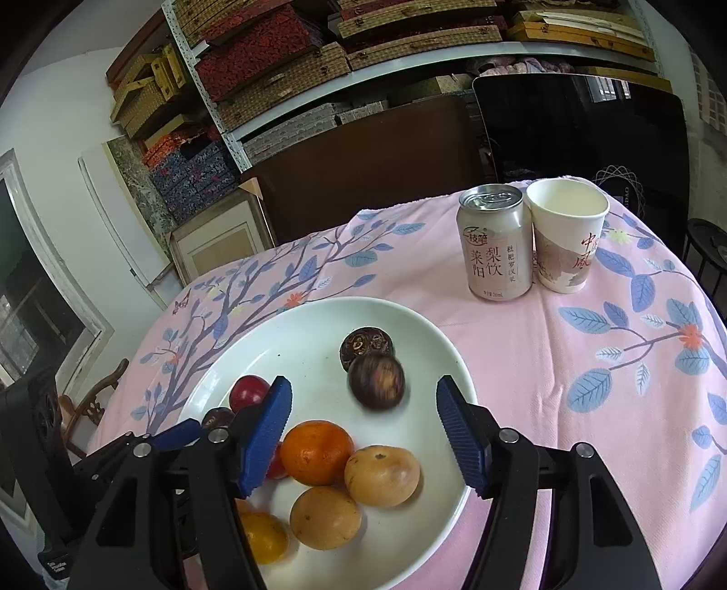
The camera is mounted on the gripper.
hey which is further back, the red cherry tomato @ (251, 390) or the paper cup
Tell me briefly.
the red cherry tomato

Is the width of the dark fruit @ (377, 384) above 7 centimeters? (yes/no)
No

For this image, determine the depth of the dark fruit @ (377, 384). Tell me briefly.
Maybe 18.7 centimeters.

